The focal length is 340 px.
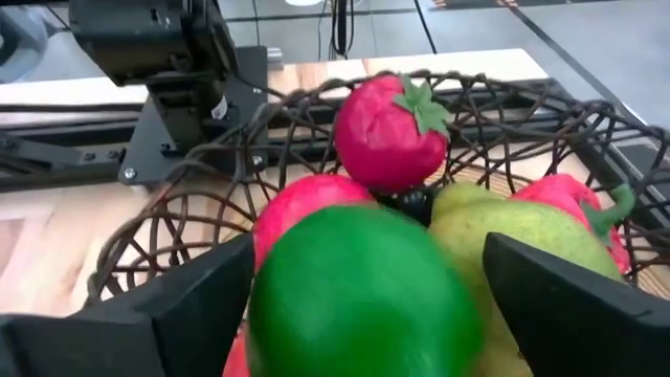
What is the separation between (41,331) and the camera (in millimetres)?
39

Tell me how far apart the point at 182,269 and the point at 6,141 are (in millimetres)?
313

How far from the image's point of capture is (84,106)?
36.4 centimetres

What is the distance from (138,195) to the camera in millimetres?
296

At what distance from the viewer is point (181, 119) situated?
27.1 cm

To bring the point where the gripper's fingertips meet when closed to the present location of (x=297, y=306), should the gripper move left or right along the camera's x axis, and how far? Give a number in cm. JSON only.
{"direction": "left", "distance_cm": 2.1}

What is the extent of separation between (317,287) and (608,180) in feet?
1.077

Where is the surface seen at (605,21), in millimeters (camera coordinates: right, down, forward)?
(1925, -1209, 2412)

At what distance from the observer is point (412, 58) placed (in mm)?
436

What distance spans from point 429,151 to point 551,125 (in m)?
0.227

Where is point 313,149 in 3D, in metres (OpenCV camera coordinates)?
(-0.022, -0.038, 0.318)

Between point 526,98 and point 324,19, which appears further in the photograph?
point 324,19

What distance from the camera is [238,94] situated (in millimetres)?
344

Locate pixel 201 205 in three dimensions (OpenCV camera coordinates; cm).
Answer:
(-11.6, 1.4, 28.8)

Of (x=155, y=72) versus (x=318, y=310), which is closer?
(x=318, y=310)

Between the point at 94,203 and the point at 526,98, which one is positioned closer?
the point at 94,203

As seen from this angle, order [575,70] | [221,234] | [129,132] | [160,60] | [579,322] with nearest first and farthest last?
[579,322]
[160,60]
[221,234]
[129,132]
[575,70]

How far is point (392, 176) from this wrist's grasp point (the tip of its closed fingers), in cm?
8.8

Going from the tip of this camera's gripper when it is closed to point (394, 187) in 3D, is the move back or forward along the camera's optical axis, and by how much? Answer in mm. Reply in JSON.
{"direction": "forward", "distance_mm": 88}

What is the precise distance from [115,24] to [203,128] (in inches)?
3.72

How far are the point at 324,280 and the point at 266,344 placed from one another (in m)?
0.023

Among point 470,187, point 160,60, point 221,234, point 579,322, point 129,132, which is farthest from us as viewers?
point 129,132

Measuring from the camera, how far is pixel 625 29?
7.657 feet

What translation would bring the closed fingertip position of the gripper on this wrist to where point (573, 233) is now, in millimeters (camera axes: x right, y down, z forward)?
(70, -4, 6)

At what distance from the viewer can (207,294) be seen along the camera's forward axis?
76 mm

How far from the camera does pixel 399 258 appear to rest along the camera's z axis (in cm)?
9.2

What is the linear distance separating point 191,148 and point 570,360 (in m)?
0.292
